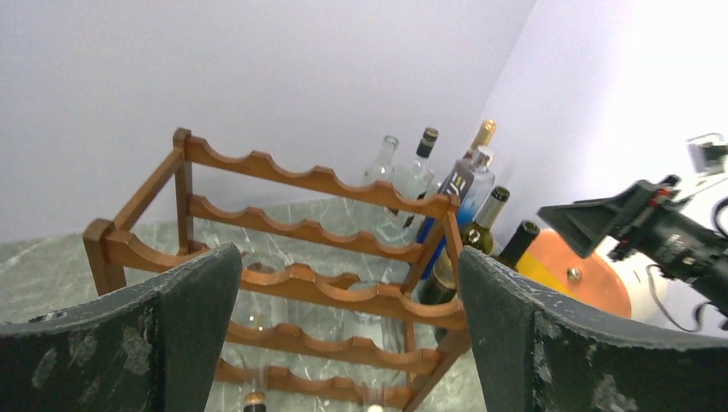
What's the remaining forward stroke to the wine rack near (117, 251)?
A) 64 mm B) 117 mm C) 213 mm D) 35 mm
B) 117 mm
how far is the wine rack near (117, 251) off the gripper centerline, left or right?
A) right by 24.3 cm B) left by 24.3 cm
B) left by 24.3 cm
